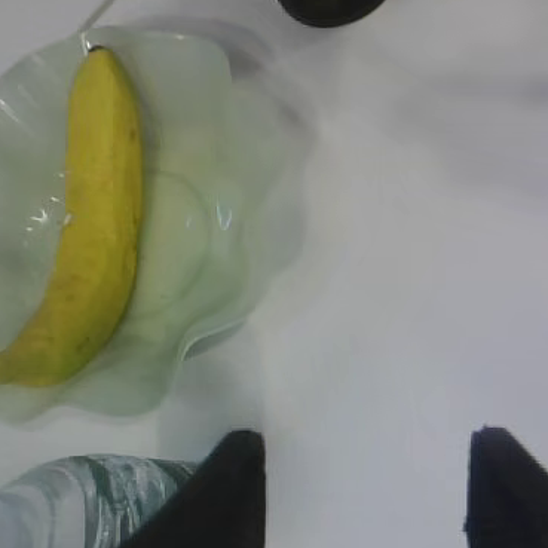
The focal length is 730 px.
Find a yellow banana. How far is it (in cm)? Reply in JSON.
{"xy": [74, 321], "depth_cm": 37.0}
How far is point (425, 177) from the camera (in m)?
0.388
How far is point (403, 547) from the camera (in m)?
0.343
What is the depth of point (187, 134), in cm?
42.3
